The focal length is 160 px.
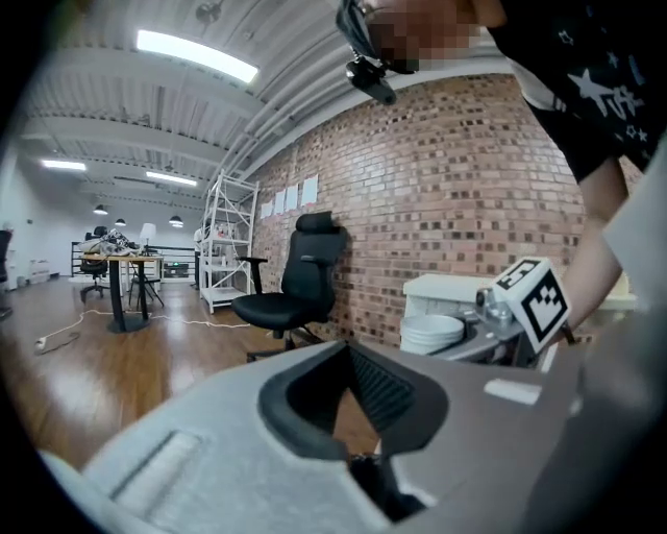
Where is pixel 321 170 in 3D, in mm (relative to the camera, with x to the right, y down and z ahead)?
(-157, -880, 1317)

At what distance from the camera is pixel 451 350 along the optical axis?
4.53 inches

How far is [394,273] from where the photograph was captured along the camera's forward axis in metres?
0.934

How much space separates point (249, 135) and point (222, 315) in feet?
7.836

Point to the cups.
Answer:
[431, 332]

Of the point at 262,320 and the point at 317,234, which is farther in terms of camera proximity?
the point at 317,234

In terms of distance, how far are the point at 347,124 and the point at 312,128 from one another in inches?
21.24

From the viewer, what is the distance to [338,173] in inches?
47.43

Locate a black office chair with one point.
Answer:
(288,292)

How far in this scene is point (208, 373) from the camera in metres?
0.708

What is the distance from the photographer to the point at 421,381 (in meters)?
0.052

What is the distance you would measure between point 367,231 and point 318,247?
36.8 centimetres

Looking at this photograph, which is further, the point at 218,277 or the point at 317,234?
the point at 218,277

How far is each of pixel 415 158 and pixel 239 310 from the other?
1.387 metres

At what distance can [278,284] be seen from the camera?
1.662m

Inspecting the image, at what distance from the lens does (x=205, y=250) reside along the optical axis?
7.436 feet

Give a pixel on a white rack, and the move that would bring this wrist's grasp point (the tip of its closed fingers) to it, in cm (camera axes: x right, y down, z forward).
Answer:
(231, 241), offset (-144.8, -38.2, 176.5)

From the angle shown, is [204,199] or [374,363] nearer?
[374,363]

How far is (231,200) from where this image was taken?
242.8 cm

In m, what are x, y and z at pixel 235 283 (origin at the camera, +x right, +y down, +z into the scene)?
(-1.877, 0.318, 2.543)
